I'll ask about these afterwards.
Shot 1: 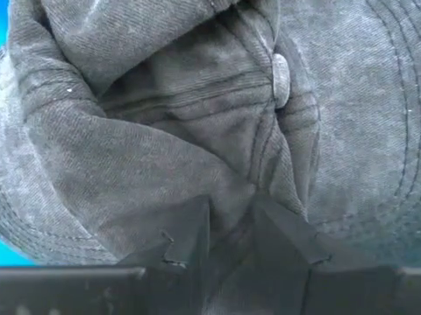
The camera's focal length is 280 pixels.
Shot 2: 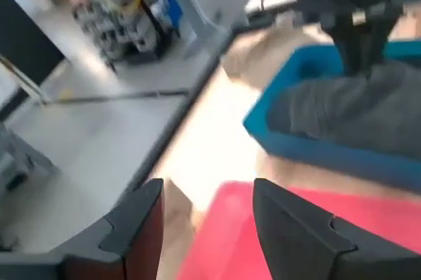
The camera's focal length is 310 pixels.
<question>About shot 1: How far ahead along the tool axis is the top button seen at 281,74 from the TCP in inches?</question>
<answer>The top button seen at 281,74 is 0.5 inches ahead.</answer>
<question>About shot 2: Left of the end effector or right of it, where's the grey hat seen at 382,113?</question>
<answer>My answer: right.</answer>
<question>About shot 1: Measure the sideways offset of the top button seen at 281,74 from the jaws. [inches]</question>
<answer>0.6 inches right, more or less.</answer>
